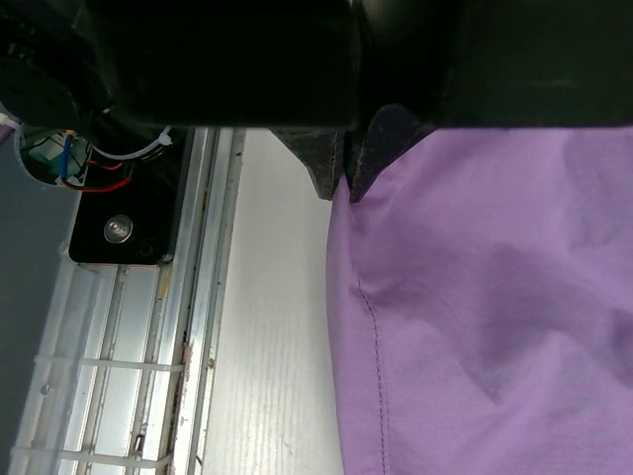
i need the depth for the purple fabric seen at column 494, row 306 8 in.
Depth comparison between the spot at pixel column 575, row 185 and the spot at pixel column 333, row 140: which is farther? The spot at pixel column 575, row 185.
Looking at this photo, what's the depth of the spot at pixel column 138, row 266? 10 in.
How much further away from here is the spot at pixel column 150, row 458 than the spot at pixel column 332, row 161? 5 in.
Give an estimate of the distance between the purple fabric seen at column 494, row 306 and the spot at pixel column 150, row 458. 8 in.
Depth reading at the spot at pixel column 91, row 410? 9 in.
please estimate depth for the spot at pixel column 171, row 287 10 in.
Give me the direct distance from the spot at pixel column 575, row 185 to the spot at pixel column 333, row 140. 7 in.
